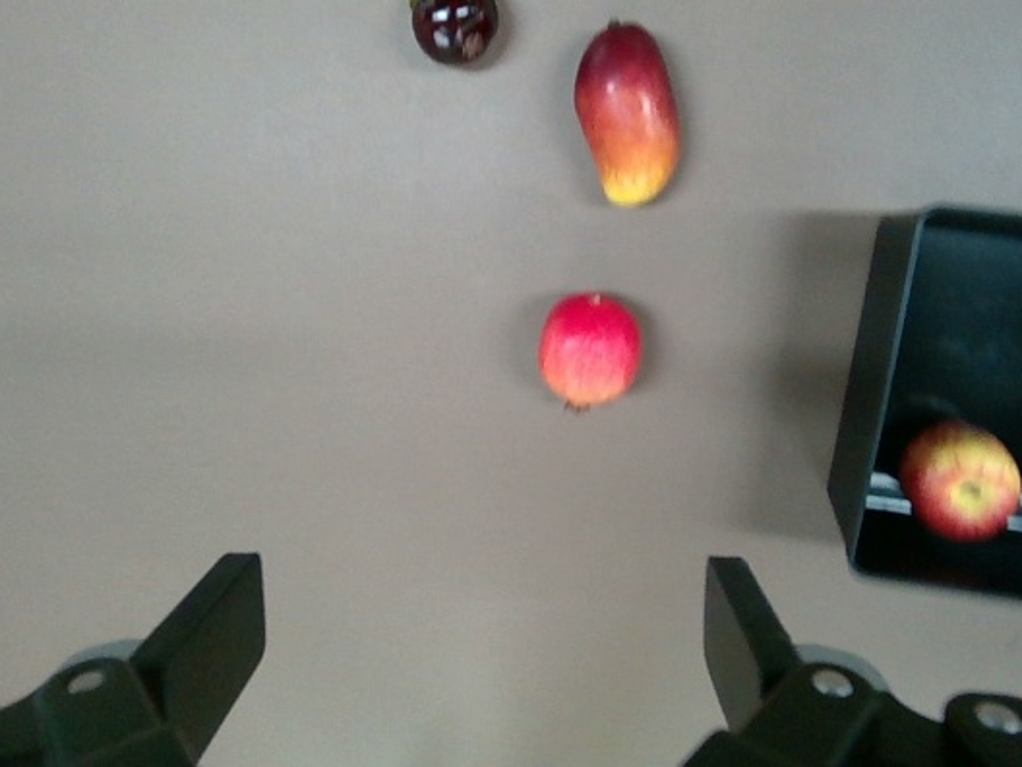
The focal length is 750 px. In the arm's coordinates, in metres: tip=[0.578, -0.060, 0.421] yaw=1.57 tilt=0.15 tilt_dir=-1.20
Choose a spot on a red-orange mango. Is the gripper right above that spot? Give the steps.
Red-orange mango: at (628, 111)
Spot straight below the gripper: (589, 326)
Gap right in the picture ≈ 0.026 m
Gap up in the picture ≈ 0.144 m
Picture right, in the arm's axes = (cos(yaw), sin(yaw)) = (cos(1.57), sin(1.57)) = (0.001, 1.000)
Picture up, in the arm's axes = (-sin(yaw), cos(yaw)) = (-1.000, 0.001)
Move = gap right * picture right + gap up * picture up = 0.026 * (0.001, 1.000) + 0.144 * (-1.000, 0.001) = (-0.144, 0.026) m
Goal = tip + move = (0.578, -0.060) + (-0.144, 0.026) = (0.434, -0.034) m
Distance to move = sqrt((-0.144)^2 + 0.026^2) = 0.146 m
Lined up (within 0.02 m)? 0.146 >= 0.02, so no
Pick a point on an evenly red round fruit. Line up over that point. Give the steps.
Evenly red round fruit: at (591, 349)
Spot straight below the gripper: (589, 326)
Gap right in the picture ≈ 0.001 m
Gap up in the picture ≈ -0.015 m
Picture right, in the arm's axes = (cos(yaw), sin(yaw)) = (cos(1.57), sin(1.57)) = (0.001, 1.000)
Picture up, in the arm's axes = (-sin(yaw), cos(yaw)) = (-1.000, 0.001)
Move = gap right * picture right + gap up * picture up = 0.001 * (0.001, 1.000) + (-0.015) * (-1.000, 0.001) = (0.015, 0.001) m
Goal = tip + move = (0.578, -0.060) + (0.015, 0.001) = (0.593, -0.059) m
Distance to move = sqrt(0.015^2 + 0.001^2) = 0.015 m
Lined up before the move (within 0.02 m)? 0.015 < 0.02, so yes
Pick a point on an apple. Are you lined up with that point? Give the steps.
Apple: at (962, 481)
Spot straight below the gripper: (589, 326)
Gap right in the picture ≈ 0.247 m
Gap up in the picture ≈ -0.103 m
Picture right, in the arm's axes = (cos(yaw), sin(yaw)) = (cos(1.57), sin(1.57)) = (0.001, 1.000)
Picture up, in the arm's axes = (-sin(yaw), cos(yaw)) = (-1.000, 0.001)
Move = gap right * picture right + gap up * picture up = 0.247 * (0.001, 1.000) + (-0.103) * (-1.000, 0.001) = (0.103, 0.247) m
Goal = tip + move = (0.578, -0.060) + (0.103, 0.247) = (0.681, 0.187) m
Distance to move = sqrt(0.103^2 + 0.247^2) = 0.268 m
Lined up (within 0.02 m)? 0.268 >= 0.02, so no
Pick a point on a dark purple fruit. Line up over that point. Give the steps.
Dark purple fruit: at (457, 22)
Spot straight below the gripper: (589, 326)
Gap right in the picture ≈ -0.089 m
Gap up in the picture ≈ 0.208 m
Picture right, in the arm's axes = (cos(yaw), sin(yaw)) = (cos(1.57), sin(1.57)) = (0.001, 1.000)
Picture up, in the arm's axes = (-sin(yaw), cos(yaw)) = (-1.000, 0.001)
Move = gap right * picture right + gap up * picture up = -0.089 * (0.001, 1.000) + 0.208 * (-1.000, 0.001) = (-0.208, -0.089) m
Goal = tip + move = (0.578, -0.060) + (-0.208, -0.089) = (0.370, -0.149) m
Distance to move = sqrt((-0.208)^2 + (-0.089)^2) = 0.226 m
Lined up before the move (within 0.02 m)? 0.226 >= 0.02, so no
